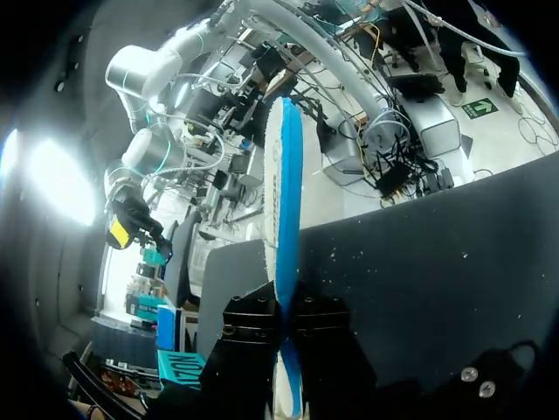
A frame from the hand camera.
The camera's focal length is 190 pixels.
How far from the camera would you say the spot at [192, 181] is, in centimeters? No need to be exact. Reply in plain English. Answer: In camera coordinates, the spot at [192, 181] has a depth of 340 cm.
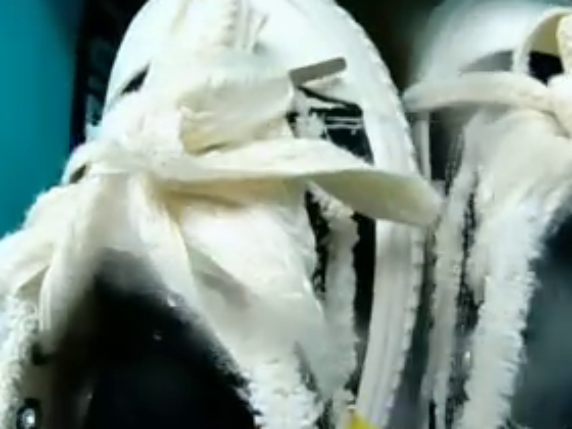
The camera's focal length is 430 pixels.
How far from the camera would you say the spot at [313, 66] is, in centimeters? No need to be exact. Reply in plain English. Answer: In camera coordinates, the spot at [313, 66] has a depth of 12 cm.
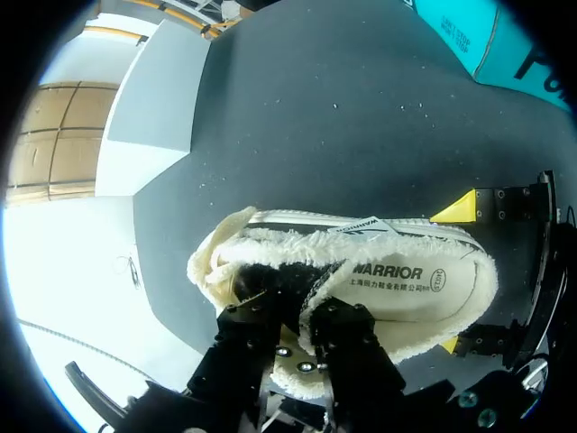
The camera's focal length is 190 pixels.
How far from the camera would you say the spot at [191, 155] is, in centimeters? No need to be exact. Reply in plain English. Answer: In camera coordinates, the spot at [191, 155] has a depth of 24 cm.
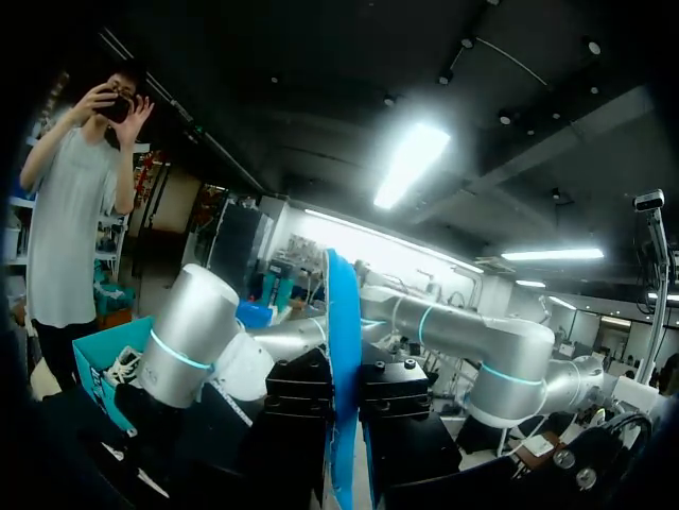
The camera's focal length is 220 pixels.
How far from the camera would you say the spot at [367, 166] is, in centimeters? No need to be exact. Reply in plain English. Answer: In camera coordinates, the spot at [367, 166] has a depth of 324 cm.
